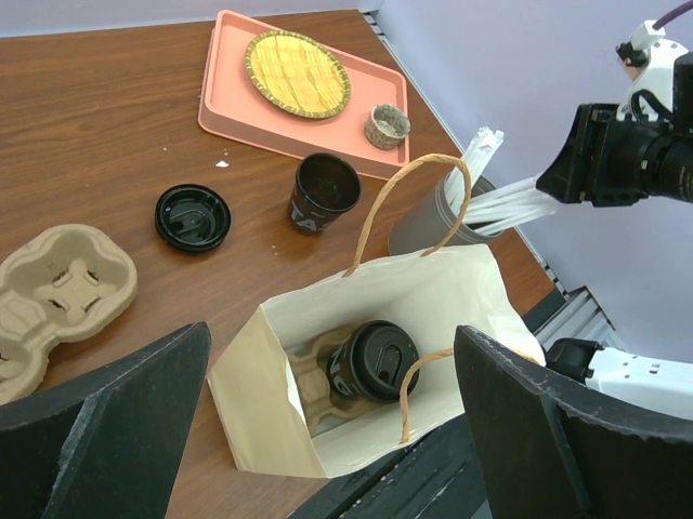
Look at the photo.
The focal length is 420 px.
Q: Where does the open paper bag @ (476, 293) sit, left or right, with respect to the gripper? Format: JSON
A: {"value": "right"}
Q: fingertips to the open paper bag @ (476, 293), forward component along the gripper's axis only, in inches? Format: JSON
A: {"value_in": 6.0}
